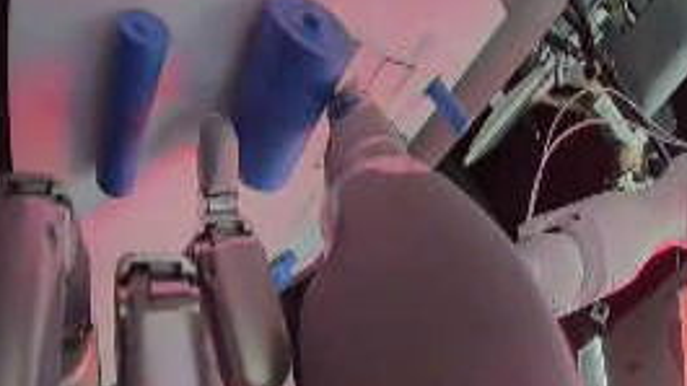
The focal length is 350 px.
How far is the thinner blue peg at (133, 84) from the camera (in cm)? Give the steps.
Physical size ~ 4.9 cm
Edges: (120, 196), (143, 11)
Size in pixels = sqrt((143 - 120)**2 + (196 - 11)**2) = 186 px
Depth = focal length * physical size / size in pixels = 350 * 4.9 / 186 = 9.2 cm
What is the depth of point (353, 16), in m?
0.152
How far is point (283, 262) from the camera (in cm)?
36.5
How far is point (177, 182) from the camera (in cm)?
15.4
